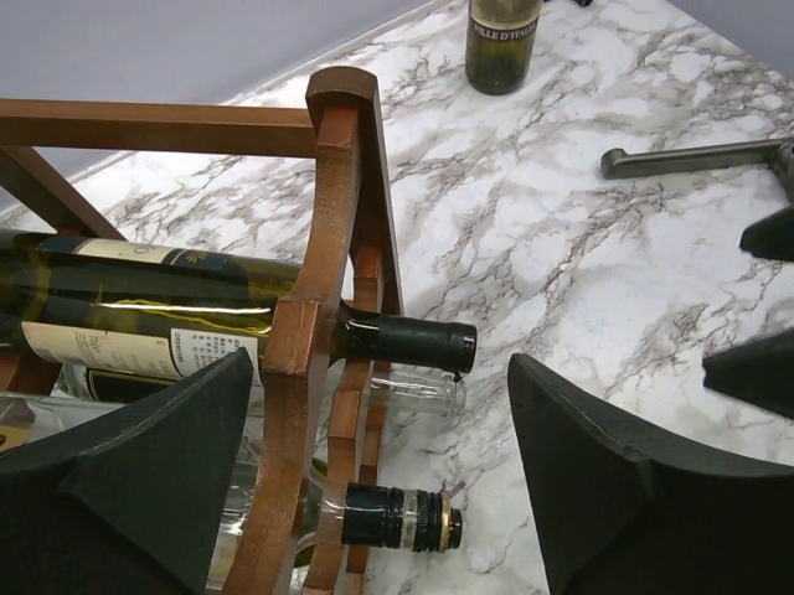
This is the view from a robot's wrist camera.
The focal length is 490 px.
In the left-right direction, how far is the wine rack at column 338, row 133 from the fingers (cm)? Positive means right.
-1.9
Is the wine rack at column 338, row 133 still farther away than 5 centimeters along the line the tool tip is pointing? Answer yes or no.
Yes.
